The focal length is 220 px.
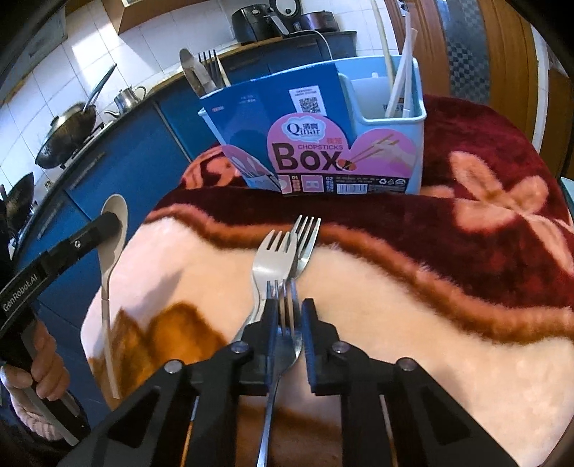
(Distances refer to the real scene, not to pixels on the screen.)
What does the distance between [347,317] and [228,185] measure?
0.251 metres

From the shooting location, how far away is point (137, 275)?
21.6 centimetres

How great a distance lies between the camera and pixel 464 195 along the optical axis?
156 mm

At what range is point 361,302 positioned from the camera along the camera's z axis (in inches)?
4.72

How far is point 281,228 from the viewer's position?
17.5 centimetres

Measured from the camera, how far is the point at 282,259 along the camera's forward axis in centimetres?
14.6

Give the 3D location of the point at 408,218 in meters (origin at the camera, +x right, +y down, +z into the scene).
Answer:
(0.088, -0.023, 0.143)

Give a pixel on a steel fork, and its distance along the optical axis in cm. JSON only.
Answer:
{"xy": [285, 323], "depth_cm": 12.0}

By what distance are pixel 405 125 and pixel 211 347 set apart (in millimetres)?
198

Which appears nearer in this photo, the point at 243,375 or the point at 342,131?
the point at 243,375

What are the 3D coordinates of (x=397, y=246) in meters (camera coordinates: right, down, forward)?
(0.072, -0.001, 0.132)

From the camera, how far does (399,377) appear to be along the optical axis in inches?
2.38

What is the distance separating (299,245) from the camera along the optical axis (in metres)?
0.156

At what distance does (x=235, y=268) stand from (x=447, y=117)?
35.2 centimetres

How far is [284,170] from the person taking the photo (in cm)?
17.5

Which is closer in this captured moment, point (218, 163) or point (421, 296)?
point (421, 296)

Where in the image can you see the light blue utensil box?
(380, 119)

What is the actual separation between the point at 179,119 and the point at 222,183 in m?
0.468
